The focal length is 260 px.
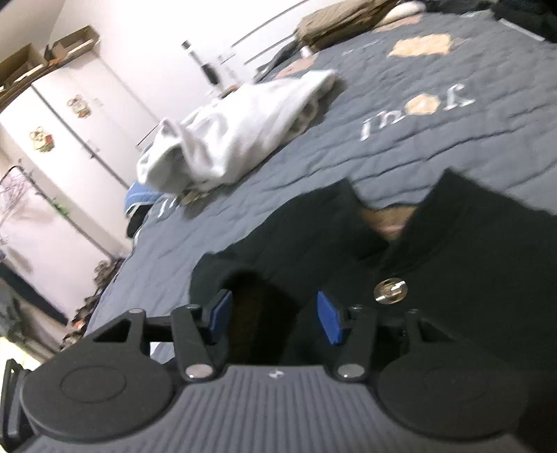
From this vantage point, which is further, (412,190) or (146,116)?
(146,116)

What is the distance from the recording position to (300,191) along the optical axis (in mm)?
346

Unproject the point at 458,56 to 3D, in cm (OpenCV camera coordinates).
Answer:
(37.7, -36.6, 33.9)

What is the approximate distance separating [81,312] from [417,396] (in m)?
2.09

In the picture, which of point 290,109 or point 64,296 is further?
point 64,296

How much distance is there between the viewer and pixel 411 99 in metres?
0.34

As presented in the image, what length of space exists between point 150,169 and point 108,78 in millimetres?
2116

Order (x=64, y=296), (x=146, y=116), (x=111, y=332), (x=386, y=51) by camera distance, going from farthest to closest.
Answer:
(x=146, y=116) → (x=64, y=296) → (x=386, y=51) → (x=111, y=332)

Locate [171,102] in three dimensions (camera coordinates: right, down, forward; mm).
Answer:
(-880, -1114, 1885)

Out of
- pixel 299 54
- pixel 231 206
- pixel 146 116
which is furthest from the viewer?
pixel 146 116

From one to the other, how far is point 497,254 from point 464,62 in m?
0.46

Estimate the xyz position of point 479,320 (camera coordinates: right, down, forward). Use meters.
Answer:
(0.112, 0.047, 0.105)

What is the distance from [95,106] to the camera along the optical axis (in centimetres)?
154.4

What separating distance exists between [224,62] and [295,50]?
0.63m

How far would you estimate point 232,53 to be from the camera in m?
1.45

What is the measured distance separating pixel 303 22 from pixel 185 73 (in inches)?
43.33

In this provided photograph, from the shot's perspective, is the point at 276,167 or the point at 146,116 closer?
the point at 276,167

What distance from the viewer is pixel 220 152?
0.44 metres

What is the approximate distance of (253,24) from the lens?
1229 millimetres

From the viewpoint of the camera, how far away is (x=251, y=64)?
145.6 cm

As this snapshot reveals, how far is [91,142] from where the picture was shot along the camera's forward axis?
1.51m

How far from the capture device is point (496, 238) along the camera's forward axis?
121 millimetres

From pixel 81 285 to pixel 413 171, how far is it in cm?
222.4
